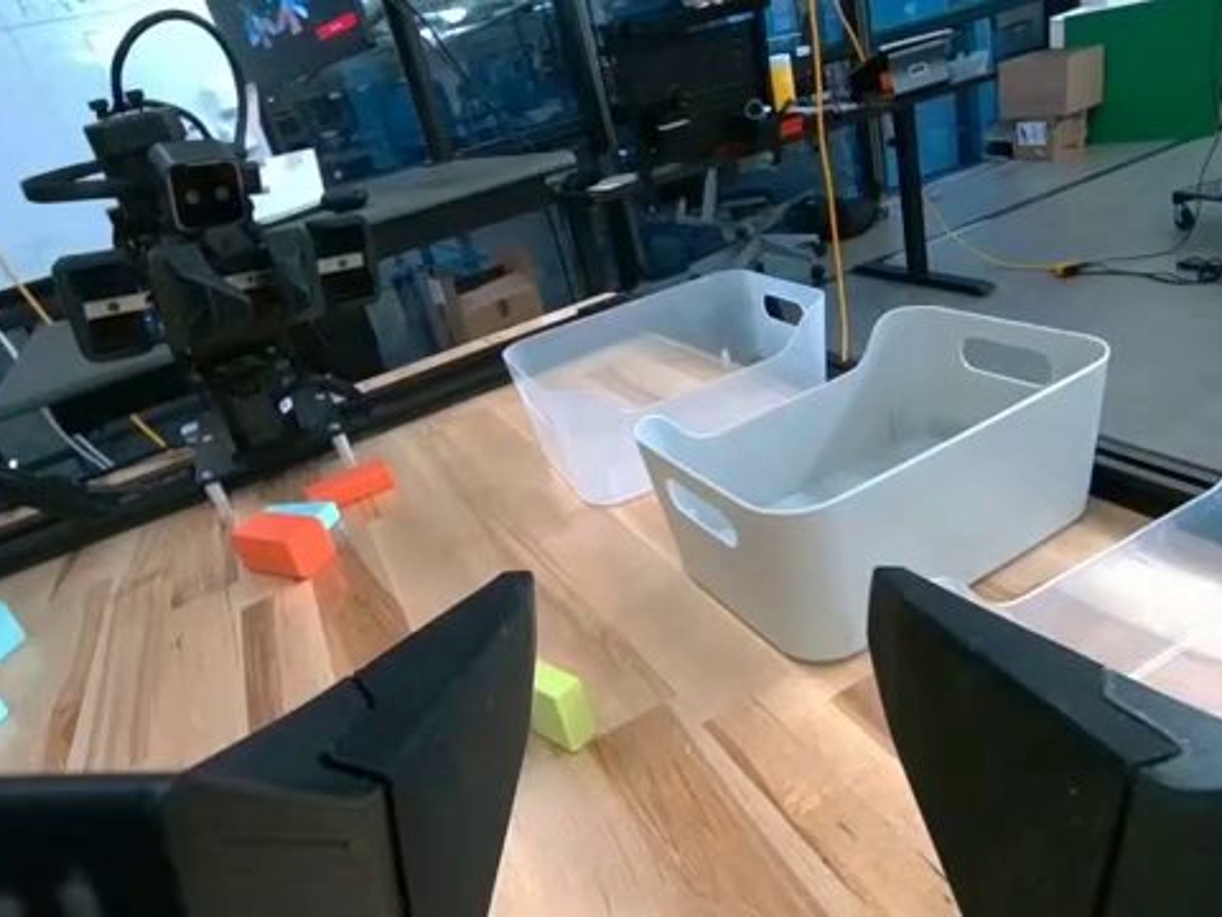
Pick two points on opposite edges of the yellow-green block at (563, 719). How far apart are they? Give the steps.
True size ≈ 3.1 cm
Opposite edges: (563, 671), (563, 747)
Size in pixels = 747 − 671 = 76 px
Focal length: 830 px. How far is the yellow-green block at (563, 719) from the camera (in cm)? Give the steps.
Depth = focal length × true size / size in pixels = 830 × 3.1 / 76 = 33.9 cm
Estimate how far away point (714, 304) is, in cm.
68.1
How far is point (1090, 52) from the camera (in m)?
4.62
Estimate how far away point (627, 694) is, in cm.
36.1
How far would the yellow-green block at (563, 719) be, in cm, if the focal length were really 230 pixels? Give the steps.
Depth = focal length × true size / size in pixels = 230 × 3.1 / 76 = 9.4 cm
